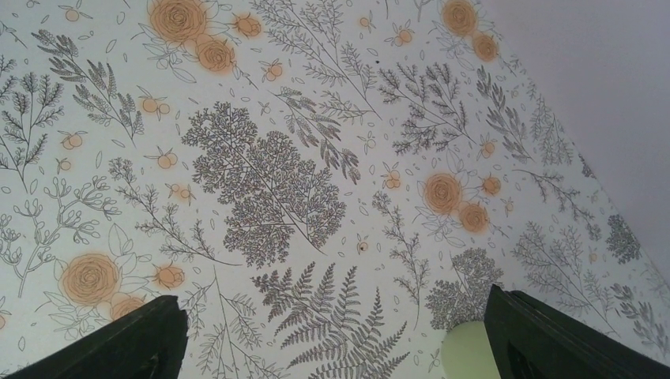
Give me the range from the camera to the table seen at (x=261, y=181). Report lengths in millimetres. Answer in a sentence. From where the picture was taken, the table seen at (x=261, y=181) is about 289 millimetres away.
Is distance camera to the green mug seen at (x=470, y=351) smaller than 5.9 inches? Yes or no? No
